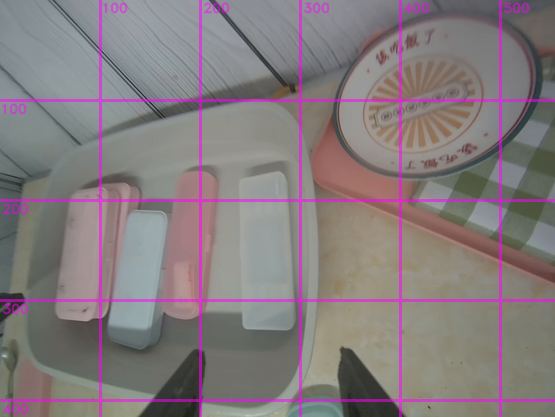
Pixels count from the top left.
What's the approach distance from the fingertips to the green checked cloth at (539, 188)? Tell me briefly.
16.3 centimeters forward.
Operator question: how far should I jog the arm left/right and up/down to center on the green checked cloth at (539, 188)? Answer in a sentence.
Move 26.8 centimeters right and 0.9 centimeters up.
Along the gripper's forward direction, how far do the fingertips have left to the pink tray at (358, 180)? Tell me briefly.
Around 24.1 centimeters to go.
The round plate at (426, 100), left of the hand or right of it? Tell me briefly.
Looks like right.
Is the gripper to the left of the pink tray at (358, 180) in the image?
Yes.
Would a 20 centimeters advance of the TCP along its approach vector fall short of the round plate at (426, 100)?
Yes.
